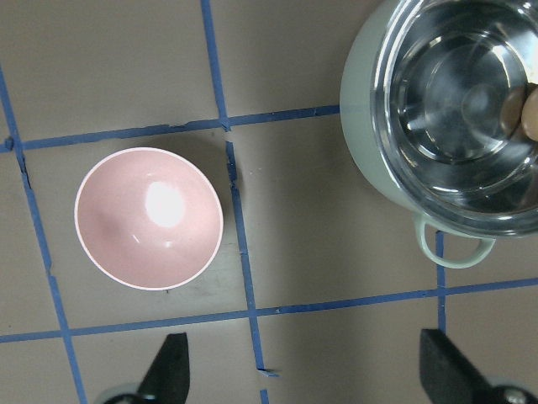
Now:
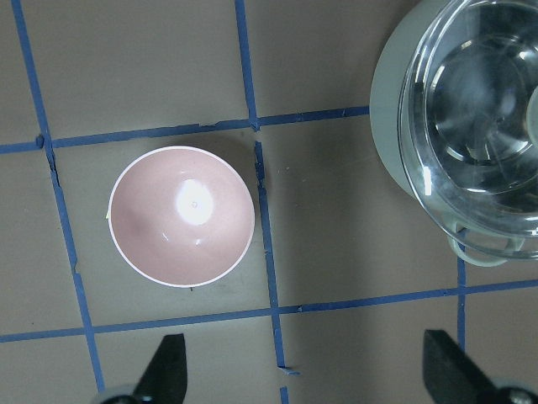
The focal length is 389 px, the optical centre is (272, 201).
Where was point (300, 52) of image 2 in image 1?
[270, 51]
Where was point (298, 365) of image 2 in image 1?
[278, 367]
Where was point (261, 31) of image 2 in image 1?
[229, 30]
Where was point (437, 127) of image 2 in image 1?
[409, 125]
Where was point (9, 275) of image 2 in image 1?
out of view
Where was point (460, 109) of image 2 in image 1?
[432, 107]
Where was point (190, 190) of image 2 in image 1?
[159, 192]
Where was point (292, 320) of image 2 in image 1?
[270, 322]
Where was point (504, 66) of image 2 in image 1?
[476, 62]
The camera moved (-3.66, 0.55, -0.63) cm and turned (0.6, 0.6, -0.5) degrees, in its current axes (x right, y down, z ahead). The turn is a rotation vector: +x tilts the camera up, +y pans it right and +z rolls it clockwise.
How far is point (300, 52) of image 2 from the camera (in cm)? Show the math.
Match in image 1: (270, 51)
Lens distortion: small
Without the rotation = (270, 51) rotated by (-0.6, -0.6, 0.5) degrees = (267, 56)
Parallax in x = 267 - 300 = -33 px
Pixels from centre = 267 - 272 = -5 px
Depth = (focal length * move right - pixels from centre * move ahead) / parallax = (389 * (-3.66) - (-5) * (-0.63)) / (-33) = (-1423.74 - 3.15) / (-33) = -1426.89 / (-33) = 43.2 cm
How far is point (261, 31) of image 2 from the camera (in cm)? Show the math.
Match in image 1: (229, 30)
Lens distortion: small
Without the rotation = (229, 30) rotated by (-0.6, -0.6, 0.5) degrees = (227, 34)
Parallax in x = 227 - 261 = -34 px
Pixels from centre = 227 - 272 = -45 px
Depth = (focal length * move right - pixels from centre * move ahead) / parallax = (389 * (-3.66) - (-45) * (-0.63)) / (-34) = (-1423.74 - 28.35) / (-34) = -1452.09 / (-34) = 42.7 cm
